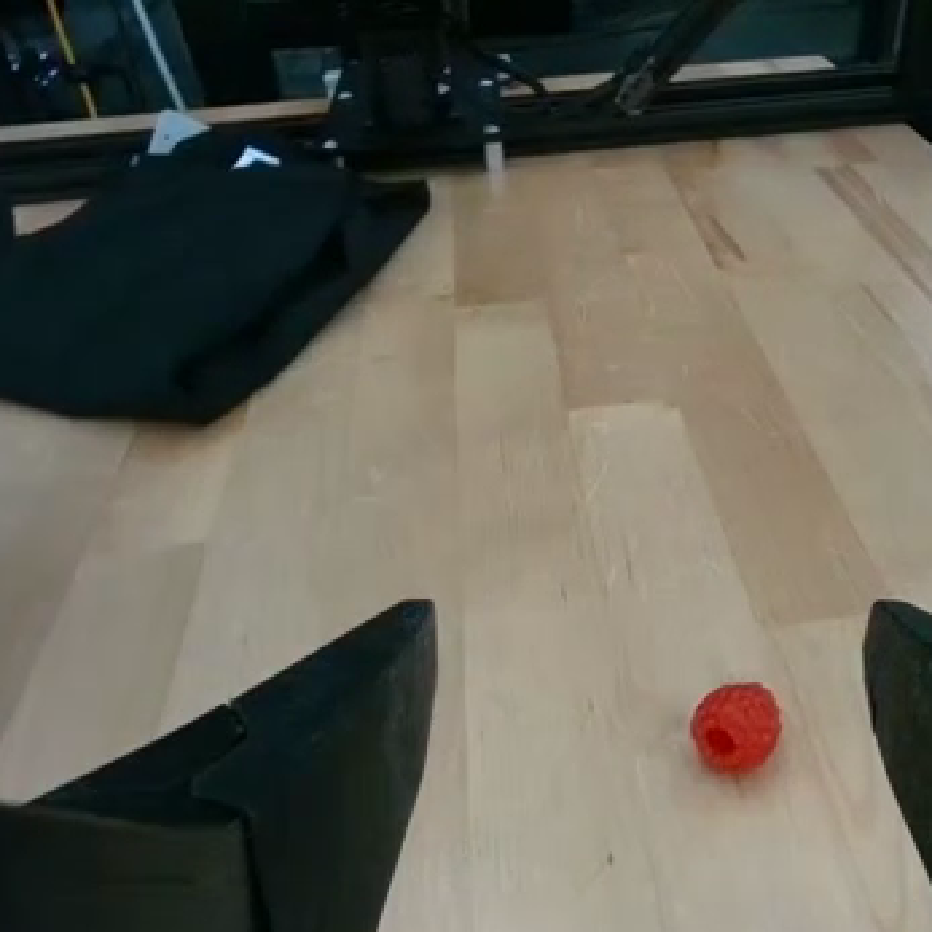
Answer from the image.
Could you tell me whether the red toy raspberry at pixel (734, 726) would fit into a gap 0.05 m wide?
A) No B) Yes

B)

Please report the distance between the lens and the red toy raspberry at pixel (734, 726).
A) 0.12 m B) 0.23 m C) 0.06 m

B)

